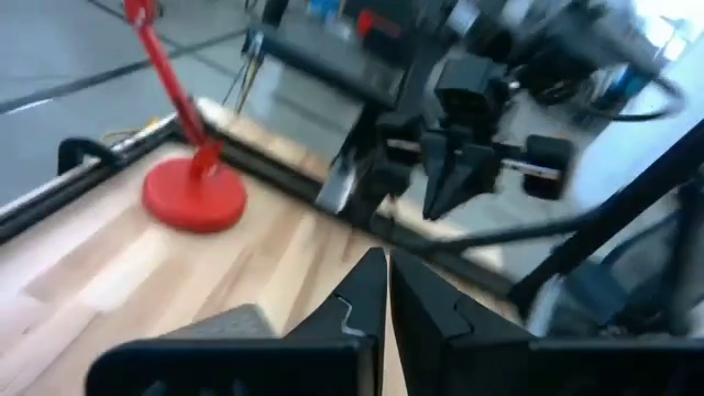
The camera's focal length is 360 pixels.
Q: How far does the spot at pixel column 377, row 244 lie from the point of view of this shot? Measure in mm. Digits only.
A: 635
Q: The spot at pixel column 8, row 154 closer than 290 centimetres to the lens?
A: Yes
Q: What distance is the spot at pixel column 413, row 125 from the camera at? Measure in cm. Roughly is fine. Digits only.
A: 36
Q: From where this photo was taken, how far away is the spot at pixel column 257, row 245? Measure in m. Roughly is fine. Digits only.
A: 0.51
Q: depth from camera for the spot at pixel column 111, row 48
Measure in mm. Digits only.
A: 2043
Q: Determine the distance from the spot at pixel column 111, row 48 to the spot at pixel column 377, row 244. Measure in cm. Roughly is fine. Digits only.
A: 224
